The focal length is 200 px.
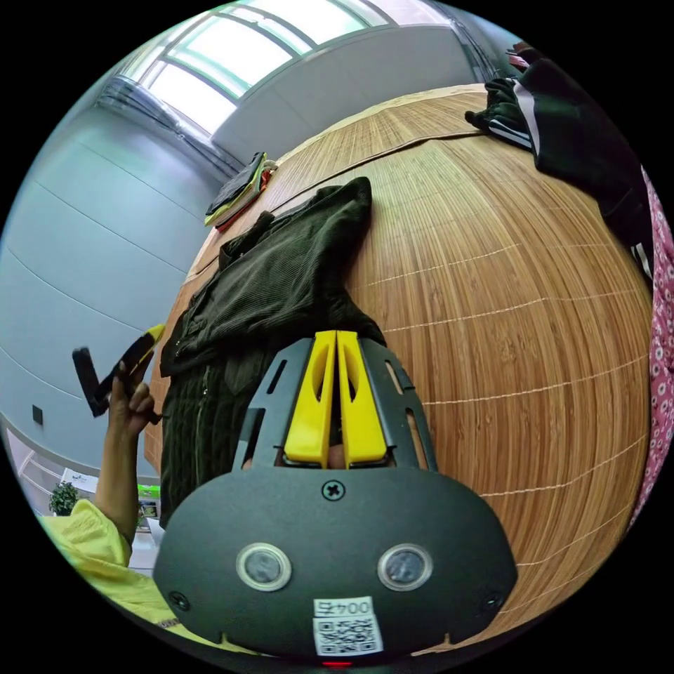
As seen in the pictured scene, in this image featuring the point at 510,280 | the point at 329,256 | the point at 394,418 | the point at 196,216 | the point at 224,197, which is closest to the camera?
the point at 394,418

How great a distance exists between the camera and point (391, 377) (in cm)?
8.6

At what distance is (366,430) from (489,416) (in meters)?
0.083

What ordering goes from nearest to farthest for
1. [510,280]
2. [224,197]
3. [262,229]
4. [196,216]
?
[510,280] < [262,229] < [224,197] < [196,216]

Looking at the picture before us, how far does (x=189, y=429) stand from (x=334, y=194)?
0.408 meters

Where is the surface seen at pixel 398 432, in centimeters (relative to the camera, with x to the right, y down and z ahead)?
(2.1, 3.2, 6.5)

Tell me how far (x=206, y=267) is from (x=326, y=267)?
61.2 cm

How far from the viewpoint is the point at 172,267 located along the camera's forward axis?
989 millimetres

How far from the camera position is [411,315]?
5.50 inches

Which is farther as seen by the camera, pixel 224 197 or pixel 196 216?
pixel 196 216

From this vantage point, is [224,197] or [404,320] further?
[224,197]

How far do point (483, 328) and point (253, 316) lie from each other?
0.682 feet

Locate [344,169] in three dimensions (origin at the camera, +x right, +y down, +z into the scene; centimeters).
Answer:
(0.8, -32.3, 27.9)

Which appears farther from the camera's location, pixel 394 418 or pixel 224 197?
pixel 224 197

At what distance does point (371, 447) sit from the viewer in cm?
6.1

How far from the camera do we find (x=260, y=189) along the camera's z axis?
543mm

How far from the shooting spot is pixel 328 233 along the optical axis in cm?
17.2

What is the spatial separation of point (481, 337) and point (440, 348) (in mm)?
29

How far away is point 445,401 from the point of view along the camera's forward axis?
109 millimetres

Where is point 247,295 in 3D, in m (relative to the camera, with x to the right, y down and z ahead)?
(-0.112, -0.059, 0.219)

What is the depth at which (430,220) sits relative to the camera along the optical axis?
0.507 feet

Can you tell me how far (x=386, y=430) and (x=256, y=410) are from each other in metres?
0.051

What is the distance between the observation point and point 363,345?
106mm
